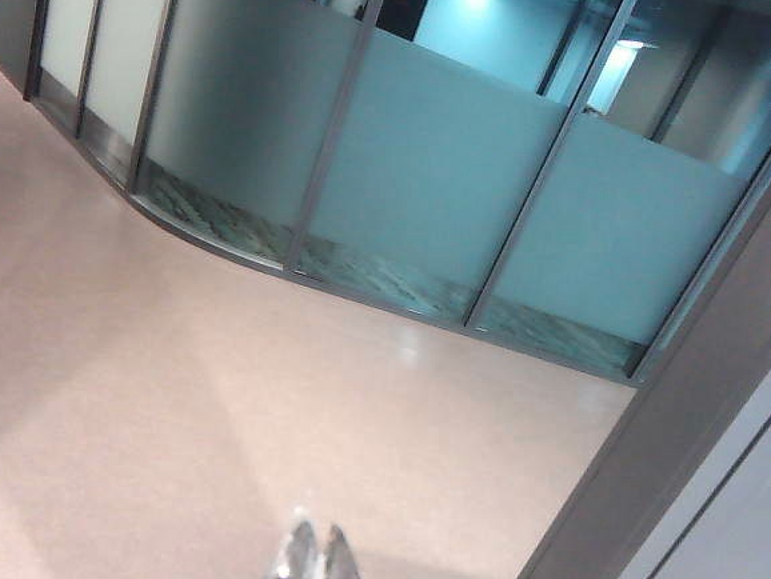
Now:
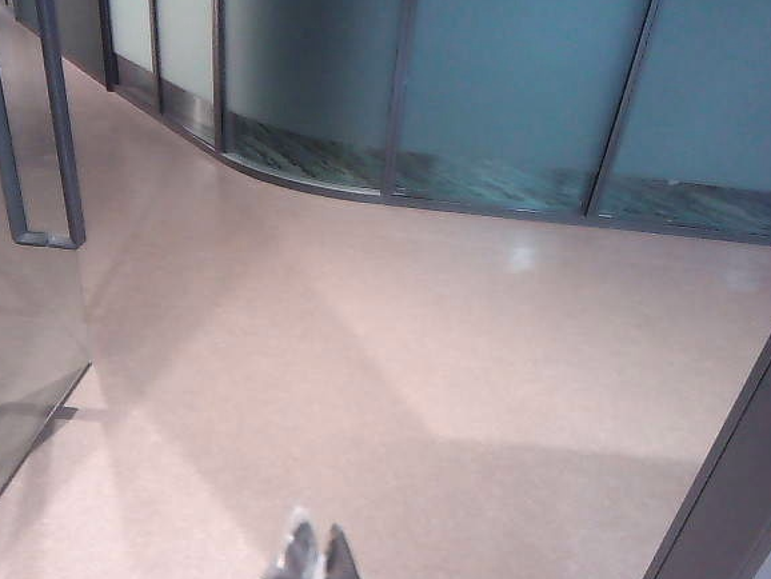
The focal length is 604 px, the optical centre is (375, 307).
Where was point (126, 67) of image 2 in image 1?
[49, 82]
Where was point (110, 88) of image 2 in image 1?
[26, 98]
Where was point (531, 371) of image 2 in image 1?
[387, 474]
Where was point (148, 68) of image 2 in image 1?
[73, 92]
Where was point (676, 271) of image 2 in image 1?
[533, 392]
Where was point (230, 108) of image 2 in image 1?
[149, 154]
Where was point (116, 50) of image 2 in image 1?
[43, 63]
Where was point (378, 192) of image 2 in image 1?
[280, 267]
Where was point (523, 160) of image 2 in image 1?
[419, 264]
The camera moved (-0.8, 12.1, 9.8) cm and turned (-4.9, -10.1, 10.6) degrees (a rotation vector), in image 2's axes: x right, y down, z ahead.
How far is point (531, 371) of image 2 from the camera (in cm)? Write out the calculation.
Match in image 1: (387, 474)
Lens distortion: small
With the camera's turn undone = (387, 474) rotated by (4.9, 10.1, -10.6) degrees = (519, 408)
Disparity in y = 408 - 371 = 37 px
Pixels from centre = 408 - 307 = 101 px
Depth = (focal length * move down - pixels from centre * move ahead) / disparity = (604 * 12.1 - 101 * 9.8) / 37 = (7308.4 - 989.8) / 37 = 6318.6 / 37 = 170.8 cm
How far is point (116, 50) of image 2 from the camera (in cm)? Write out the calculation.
Match in image 1: (43, 63)
Lens distortion: small
With the camera's turn undone = (43, 63) rotated by (4.9, 10.1, -10.6) degrees = (121, 78)
Disparity in y = 78 - 50 = 28 px
Pixels from centre = 78 - 307 = -229 px
Depth = (focal length * move down - pixels from centre * move ahead) / disparity = (604 * 12.1 - (-229) * 9.8) / 28 = (7308.4 - (-2244.2)) / 28 = 9552.6 / 28 = 341.2 cm
